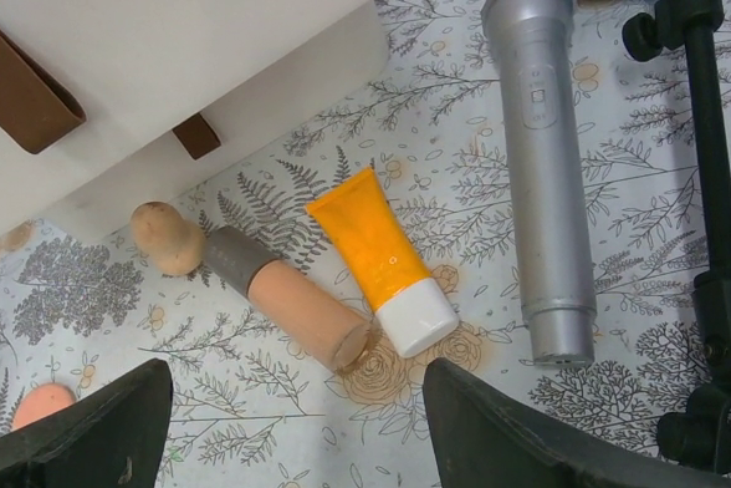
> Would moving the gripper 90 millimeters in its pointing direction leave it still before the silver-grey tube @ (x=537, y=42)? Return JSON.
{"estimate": true}
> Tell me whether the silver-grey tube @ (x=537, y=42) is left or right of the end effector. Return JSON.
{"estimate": "right"}
